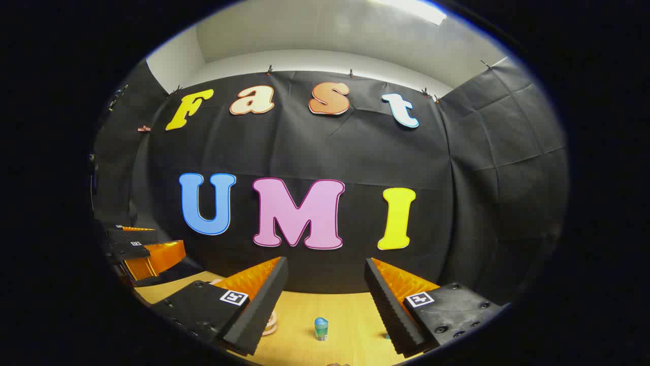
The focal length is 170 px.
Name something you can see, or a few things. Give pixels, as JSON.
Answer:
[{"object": "small skin care bottle", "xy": [321, 329]}, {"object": "suitcase handle", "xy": [271, 323]}]

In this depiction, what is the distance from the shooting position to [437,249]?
0.65m

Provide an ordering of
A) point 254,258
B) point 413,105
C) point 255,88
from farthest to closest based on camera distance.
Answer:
point 413,105 → point 255,88 → point 254,258

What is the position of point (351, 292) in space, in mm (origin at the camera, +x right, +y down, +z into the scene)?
(127, 580, 628)

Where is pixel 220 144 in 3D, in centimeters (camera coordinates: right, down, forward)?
(-47.5, -22.3, 59.8)

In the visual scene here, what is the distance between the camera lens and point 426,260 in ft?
2.09

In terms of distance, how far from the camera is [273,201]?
60.1 cm

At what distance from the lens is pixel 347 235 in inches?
24.26

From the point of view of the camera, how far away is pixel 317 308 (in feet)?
1.70

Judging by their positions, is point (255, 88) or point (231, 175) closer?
point (231, 175)

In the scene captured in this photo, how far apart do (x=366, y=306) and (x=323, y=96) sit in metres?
1.18

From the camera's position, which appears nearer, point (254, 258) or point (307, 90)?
point (254, 258)

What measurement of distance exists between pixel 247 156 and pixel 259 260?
0.51m

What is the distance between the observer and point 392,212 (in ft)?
2.10

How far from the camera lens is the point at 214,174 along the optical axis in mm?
580

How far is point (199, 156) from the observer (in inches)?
22.05

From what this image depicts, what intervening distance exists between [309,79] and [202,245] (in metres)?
1.16

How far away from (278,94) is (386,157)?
25.69 inches
